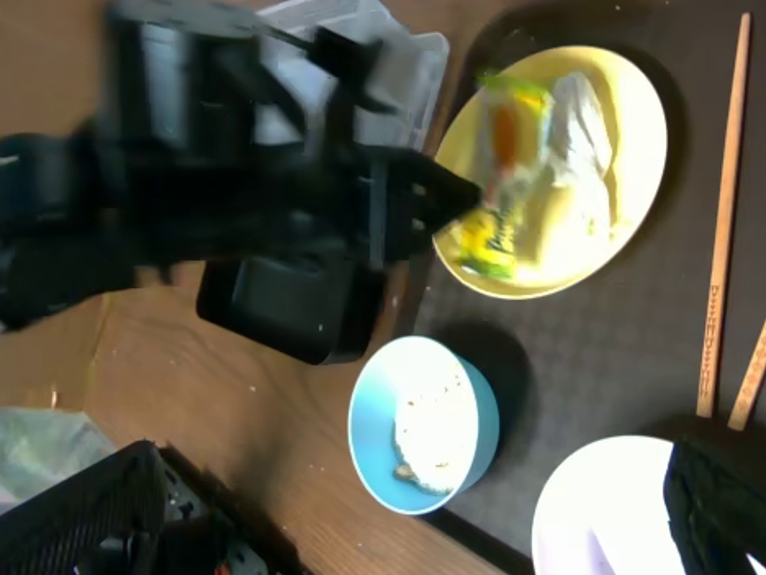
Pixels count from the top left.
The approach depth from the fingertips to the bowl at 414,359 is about 10.7 inches.
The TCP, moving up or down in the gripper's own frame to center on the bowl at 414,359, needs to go 5.6 inches down.
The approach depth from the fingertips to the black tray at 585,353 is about 8.8 inches.
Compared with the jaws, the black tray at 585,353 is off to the right.
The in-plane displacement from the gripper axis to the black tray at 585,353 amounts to 4.5 inches right and 4.2 inches down.
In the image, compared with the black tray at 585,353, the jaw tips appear lower.
